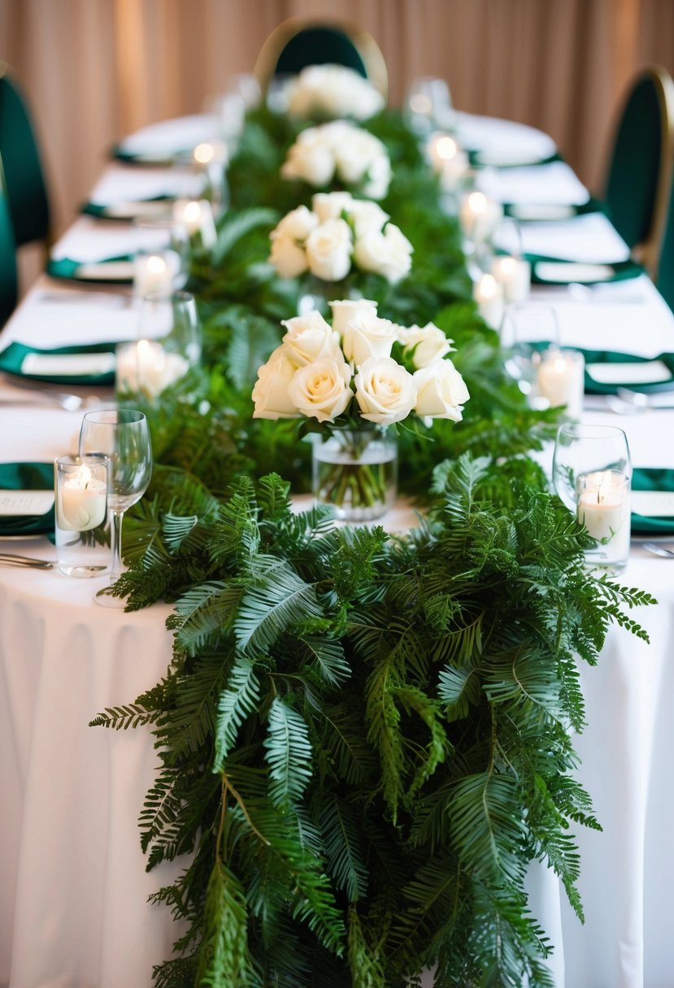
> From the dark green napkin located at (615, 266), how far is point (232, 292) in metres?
0.73
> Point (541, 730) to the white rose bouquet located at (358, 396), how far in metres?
0.40
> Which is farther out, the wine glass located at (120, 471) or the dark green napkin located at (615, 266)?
dark green napkin
